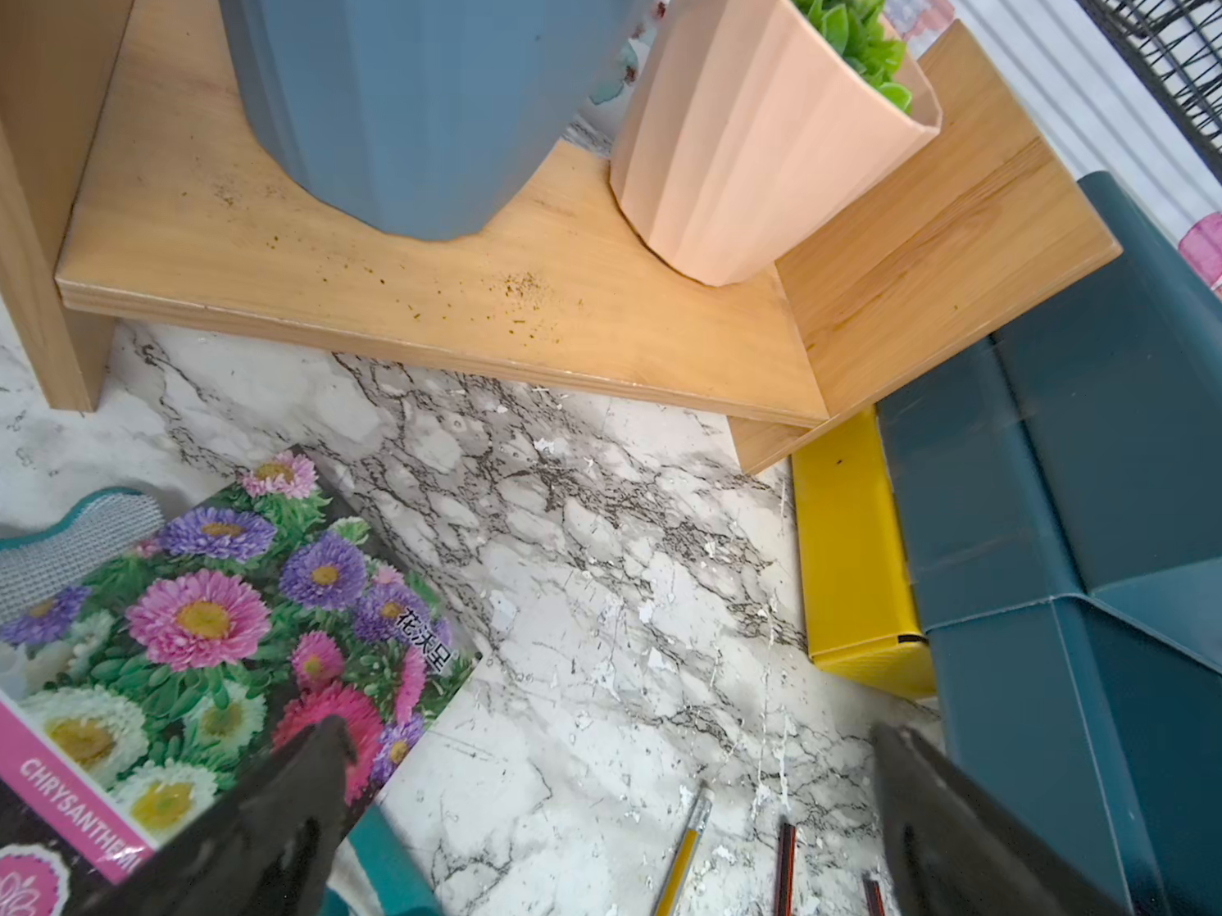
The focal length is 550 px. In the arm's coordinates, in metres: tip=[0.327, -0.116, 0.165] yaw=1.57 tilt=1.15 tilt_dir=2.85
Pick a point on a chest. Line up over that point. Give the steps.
Chest: pixel (1088, 491)
Going straight down, the gripper lands at: (386, 795)
Offset right in the image ≈ 0.231 m
Offset up in the image ≈ 0.105 m
Image right, in the arm's axes = (cos(yaw), sin(yaw)) = (cos(1.57), sin(1.57)) = (0.001, 1.000)
Image up, in the arm's axes = (-sin(yaw), cos(yaw)) = (-1.000, 0.001)
Move = offset right * image right + offset up * image up = 0.231 * (0.001, 1.000) + 0.105 * (-1.000, 0.001) = (-0.105, 0.231) m
New position = tip + move = (0.327, -0.116) + (-0.105, 0.231) = (0.222, 0.115) m
Length of the move = sqrt((-0.105)^2 + 0.231^2) = 0.254 m
Lined up to begin with (within 0.02 m)? 0.254 >= 0.02, so no
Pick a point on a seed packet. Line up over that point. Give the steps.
Seed packet: pixel (169, 644)
Going straight down, the gripper lands at: (386, 795)
Offset right in the image ≈ -0.076 m
Offset up in the image ≈ 0.036 m
Image right, in the arm's axes = (cos(yaw), sin(yaw)) = (cos(1.57), sin(1.57)) = (0.001, 1.000)
Image up, in the arm's axes = (-sin(yaw), cos(yaw)) = (-1.000, 0.001)
Move = offset right * image right + offset up * image up = -0.076 * (0.001, 1.000) + 0.036 * (-1.000, 0.001) = (-0.036, -0.076) m
New position = tip + move = (0.327, -0.116) + (-0.036, -0.076) = (0.291, -0.192) m
Length of the move = sqrt((-0.036)^2 + (-0.076)^2) = 0.084 m
Lined up to begin with (within 0.02 m)? 0.084 >= 0.02, so no
